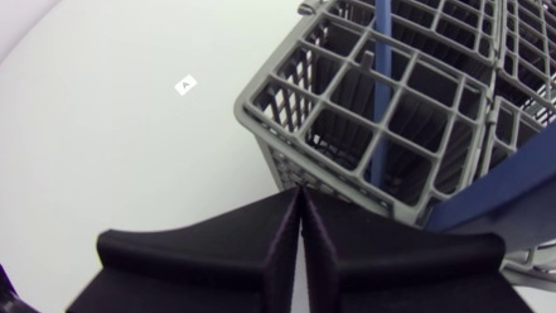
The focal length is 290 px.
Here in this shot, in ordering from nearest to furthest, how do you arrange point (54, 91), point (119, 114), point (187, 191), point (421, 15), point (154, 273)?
point (154, 273)
point (421, 15)
point (187, 191)
point (119, 114)
point (54, 91)

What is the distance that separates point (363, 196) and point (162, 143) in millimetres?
183

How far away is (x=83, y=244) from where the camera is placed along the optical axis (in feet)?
0.646

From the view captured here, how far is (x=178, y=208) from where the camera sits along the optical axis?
202 millimetres

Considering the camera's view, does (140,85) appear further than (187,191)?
Yes

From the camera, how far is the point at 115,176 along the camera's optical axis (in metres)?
0.216

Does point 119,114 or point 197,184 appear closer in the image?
point 197,184

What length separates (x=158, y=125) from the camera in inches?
8.98

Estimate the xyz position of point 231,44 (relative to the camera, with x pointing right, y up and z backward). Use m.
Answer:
(-0.045, 0.103, -0.251)

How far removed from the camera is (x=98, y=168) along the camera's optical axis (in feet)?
0.720

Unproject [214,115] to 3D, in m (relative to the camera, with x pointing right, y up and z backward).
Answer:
(-0.051, 0.032, -0.226)

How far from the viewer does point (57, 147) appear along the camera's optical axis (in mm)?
233

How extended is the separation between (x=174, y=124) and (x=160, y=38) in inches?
4.31

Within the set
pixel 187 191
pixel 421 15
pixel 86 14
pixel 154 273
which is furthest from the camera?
pixel 86 14

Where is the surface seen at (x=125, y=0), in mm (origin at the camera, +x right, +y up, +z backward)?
(-210, 197, -301)

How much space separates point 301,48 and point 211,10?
0.219 m

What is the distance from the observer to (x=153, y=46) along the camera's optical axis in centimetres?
26.3

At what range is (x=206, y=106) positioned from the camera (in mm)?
230

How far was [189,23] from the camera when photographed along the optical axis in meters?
0.268

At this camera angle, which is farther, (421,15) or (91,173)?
(91,173)

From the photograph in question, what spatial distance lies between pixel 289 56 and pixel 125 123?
0.194 metres

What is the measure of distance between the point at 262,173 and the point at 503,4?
189 mm

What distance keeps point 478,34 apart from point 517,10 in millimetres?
46
